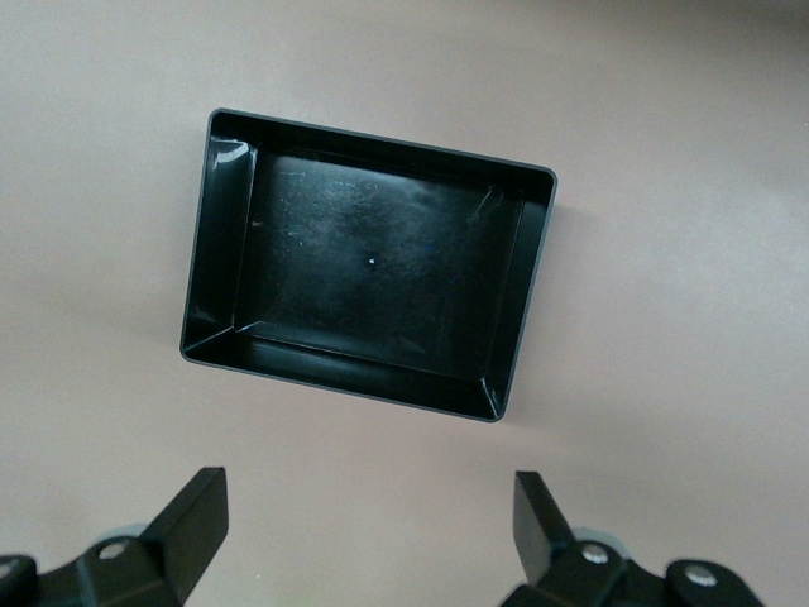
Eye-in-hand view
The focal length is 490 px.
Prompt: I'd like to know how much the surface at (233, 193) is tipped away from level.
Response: 86°

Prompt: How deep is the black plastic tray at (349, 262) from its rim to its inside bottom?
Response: 95 millimeters

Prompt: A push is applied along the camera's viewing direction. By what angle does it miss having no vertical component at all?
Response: 82°

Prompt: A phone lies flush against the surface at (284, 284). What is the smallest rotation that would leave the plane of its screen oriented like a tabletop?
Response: 0°

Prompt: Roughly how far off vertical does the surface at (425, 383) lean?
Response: 3°

